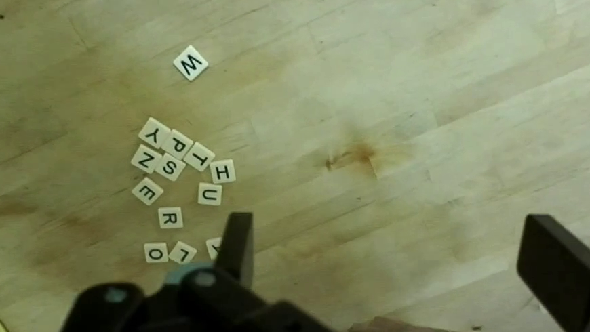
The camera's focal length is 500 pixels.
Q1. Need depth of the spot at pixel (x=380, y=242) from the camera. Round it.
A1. about 44 cm

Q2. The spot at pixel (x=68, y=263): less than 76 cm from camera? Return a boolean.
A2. true

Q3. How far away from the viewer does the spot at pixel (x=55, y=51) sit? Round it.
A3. about 35 cm

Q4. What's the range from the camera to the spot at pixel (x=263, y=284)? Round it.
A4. about 45 cm

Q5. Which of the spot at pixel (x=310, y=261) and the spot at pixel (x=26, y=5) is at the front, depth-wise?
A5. the spot at pixel (x=26, y=5)

